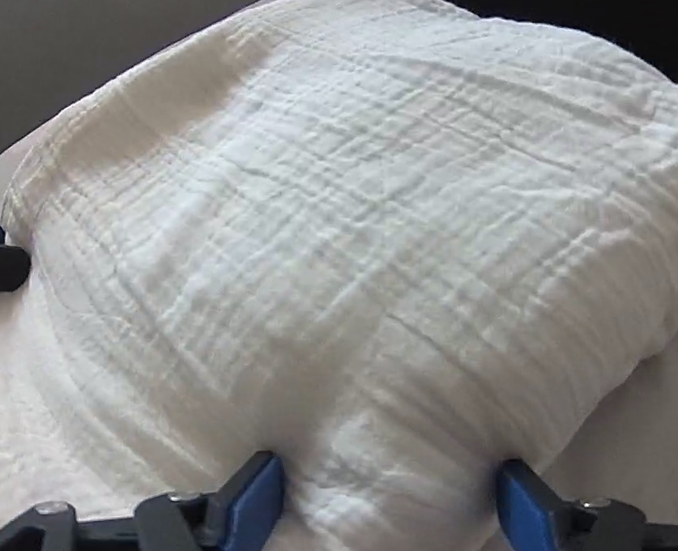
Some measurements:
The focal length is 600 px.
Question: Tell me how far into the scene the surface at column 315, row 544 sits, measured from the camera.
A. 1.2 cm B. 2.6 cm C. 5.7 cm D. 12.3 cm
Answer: D

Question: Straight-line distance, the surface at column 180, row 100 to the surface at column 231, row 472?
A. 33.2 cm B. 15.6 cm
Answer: B

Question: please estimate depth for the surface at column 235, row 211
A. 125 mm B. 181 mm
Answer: B

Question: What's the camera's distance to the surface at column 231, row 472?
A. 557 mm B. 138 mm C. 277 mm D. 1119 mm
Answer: B

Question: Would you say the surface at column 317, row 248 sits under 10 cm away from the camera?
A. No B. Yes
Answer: A

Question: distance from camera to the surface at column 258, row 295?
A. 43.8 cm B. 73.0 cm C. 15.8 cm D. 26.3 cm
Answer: C

